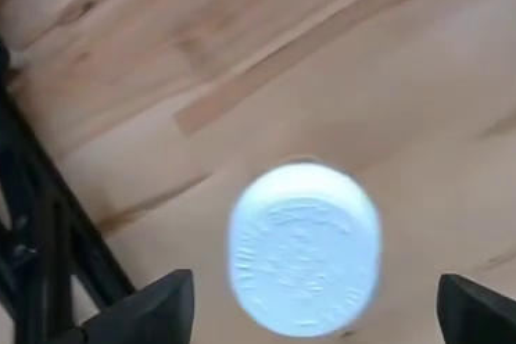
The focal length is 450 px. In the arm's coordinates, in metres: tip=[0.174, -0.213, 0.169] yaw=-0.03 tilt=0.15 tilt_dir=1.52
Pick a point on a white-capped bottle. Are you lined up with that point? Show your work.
White-capped bottle: pixel (304, 250)
Going straight down, the gripper lands at: (311, 249)
Error right in the image ≈ -0.002 m
Error up in the image ≈ 0.000 m
Image right, in the arm's axes = (cos(yaw), sin(yaw)) = (cos(-0.03), sin(-0.03)) = (1.000, -0.030)
Image up, in the arm's axes = (-sin(yaw), cos(yaw)) = (0.030, 1.000)
Move = error right · image right + error up · image up = -0.002 · (1.000, -0.030) + 0.000 · (0.030, 1.000) = (-0.002, 0.000) m
New position = tip + move = (0.174, -0.213) + (-0.002, 0.000) = (0.172, -0.213) m
Distance to move = √((-0.002)² + 0.000²) = 0.002 m
Lined up (within 0.02 m)? 0.002 < 0.02, so yes
